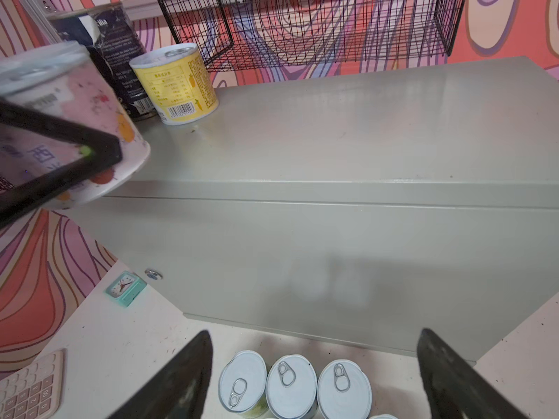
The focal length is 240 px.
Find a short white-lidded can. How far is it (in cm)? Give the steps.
Location: (344, 386)
Edges: (317, 389), (371, 389)
Span in the image = 371 - 317 = 54 px
Physical span ≈ 7.4 cm
Distance = focal length × physical span / span in the image = 240 × 7.4 / 54 = 32.9 cm
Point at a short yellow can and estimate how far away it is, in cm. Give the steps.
Location: (172, 73)
Edges: (148, 96), (206, 71)
Span in the image = √((206 - 148)² + (96 - 71)²) = 63 px
Physical span ≈ 6.9 cm
Distance = focal length × physical span / span in the image = 240 × 6.9 / 63 = 26.3 cm
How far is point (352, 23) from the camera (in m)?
0.432
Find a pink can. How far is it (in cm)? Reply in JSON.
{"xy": [53, 82], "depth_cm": 13.9}
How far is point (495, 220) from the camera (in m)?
0.166
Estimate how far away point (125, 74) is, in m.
0.281
